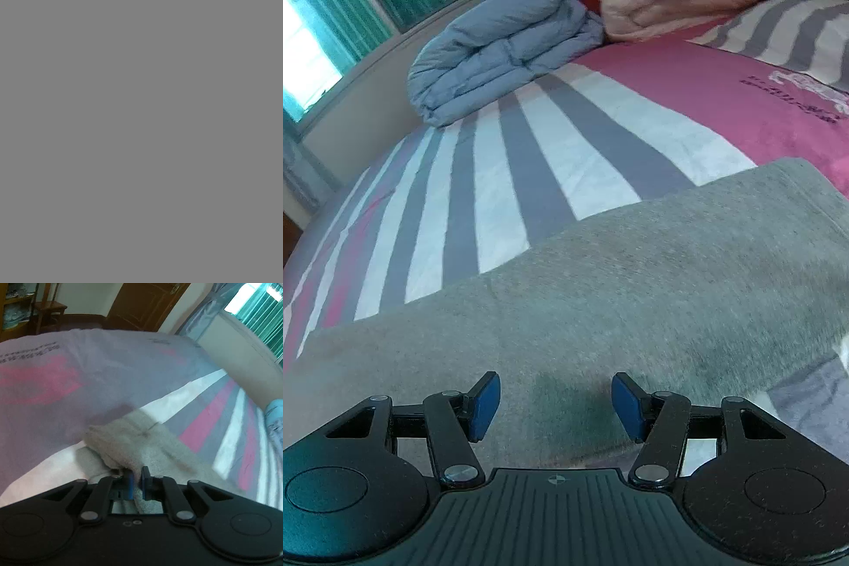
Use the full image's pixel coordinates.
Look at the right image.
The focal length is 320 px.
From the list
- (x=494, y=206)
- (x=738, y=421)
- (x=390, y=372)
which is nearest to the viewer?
(x=738, y=421)

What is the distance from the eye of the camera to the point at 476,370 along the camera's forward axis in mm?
216

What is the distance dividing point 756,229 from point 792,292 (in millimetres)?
51

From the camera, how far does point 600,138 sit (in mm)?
347

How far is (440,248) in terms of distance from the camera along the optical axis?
0.350 metres

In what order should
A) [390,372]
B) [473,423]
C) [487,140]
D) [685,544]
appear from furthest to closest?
[487,140] > [390,372] > [473,423] > [685,544]

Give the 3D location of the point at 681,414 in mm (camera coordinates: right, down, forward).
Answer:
(31, 35, 80)

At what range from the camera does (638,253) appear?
0.705ft

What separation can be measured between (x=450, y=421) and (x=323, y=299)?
55.2 cm

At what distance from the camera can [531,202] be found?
0.317 meters

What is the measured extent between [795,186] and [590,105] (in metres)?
0.329

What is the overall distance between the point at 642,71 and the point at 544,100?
182mm

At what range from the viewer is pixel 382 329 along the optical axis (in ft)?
0.972

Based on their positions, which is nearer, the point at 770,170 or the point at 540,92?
the point at 770,170

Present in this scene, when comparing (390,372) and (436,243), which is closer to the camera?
(390,372)

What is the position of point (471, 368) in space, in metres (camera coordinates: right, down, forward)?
(-0.066, 0.059, 0.218)

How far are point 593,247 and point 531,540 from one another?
0.689ft

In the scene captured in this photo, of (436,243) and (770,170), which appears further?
(436,243)

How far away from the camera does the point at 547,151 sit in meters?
0.380

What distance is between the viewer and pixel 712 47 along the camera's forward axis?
1.460 feet

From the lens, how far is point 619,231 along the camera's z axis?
0.766 ft

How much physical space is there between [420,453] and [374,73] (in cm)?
180.6

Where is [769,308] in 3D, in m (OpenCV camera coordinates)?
(0.110, 0.012, 0.152)
